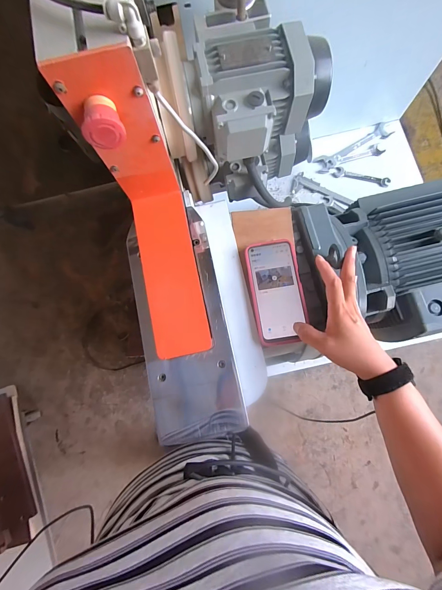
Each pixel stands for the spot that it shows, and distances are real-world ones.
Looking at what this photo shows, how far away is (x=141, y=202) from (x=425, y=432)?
474mm

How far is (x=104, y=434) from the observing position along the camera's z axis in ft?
3.986

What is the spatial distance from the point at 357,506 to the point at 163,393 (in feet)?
3.906

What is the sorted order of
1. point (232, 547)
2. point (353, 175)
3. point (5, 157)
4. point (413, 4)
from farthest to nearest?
point (5, 157) → point (353, 175) → point (413, 4) → point (232, 547)

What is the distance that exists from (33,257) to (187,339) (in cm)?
122.9

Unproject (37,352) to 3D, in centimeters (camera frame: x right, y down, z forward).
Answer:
(-83.8, 26.4, 127.6)

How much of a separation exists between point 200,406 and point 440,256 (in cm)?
45.0

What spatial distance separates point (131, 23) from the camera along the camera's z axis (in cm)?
22.4

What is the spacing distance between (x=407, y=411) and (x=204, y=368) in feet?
0.860

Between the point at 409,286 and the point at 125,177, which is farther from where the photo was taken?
the point at 409,286

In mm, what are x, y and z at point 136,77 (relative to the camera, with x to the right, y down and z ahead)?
(-78, -200, 257)

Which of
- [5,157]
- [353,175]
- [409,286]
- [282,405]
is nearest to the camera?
[409,286]

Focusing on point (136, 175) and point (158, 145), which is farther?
point (136, 175)

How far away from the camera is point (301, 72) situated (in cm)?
35.2

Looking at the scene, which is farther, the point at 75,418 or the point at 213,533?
the point at 75,418

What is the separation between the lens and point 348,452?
3.853 feet

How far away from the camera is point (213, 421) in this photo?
0.406 metres

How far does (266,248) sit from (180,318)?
17.9 centimetres

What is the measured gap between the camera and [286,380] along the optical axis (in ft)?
4.033

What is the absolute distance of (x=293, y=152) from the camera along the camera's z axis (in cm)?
50.2

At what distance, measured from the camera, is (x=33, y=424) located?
1.195 metres

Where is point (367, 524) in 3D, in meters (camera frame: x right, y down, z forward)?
(0.581, 0.909, 1.108)

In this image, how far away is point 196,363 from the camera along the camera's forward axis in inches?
16.68
